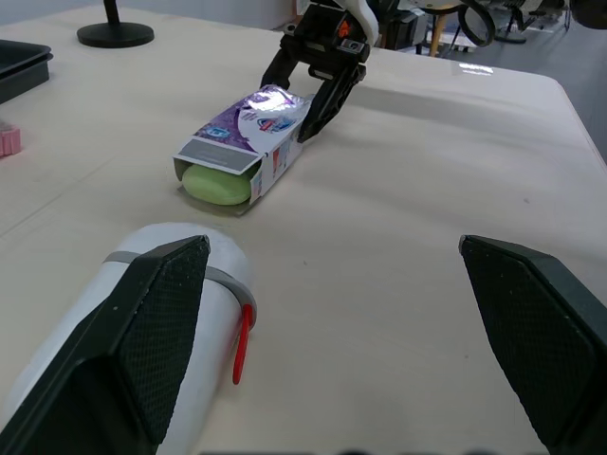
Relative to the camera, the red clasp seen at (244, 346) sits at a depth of 15.6 cm.
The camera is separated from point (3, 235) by 21.7 cm.
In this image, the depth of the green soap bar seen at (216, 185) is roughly 23.8 cm.
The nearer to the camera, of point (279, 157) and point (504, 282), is point (504, 282).
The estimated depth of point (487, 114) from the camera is 40.7 cm.
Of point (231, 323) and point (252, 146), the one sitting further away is point (252, 146).
